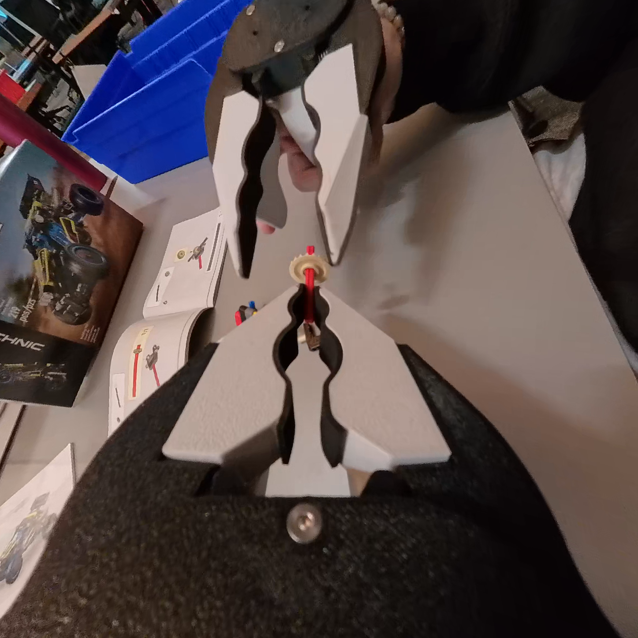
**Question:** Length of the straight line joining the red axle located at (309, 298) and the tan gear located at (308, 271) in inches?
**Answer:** around 0.6 in

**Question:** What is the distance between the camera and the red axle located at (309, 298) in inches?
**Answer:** around 5.3 in

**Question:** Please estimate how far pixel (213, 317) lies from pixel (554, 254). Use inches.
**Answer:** around 10.4 in

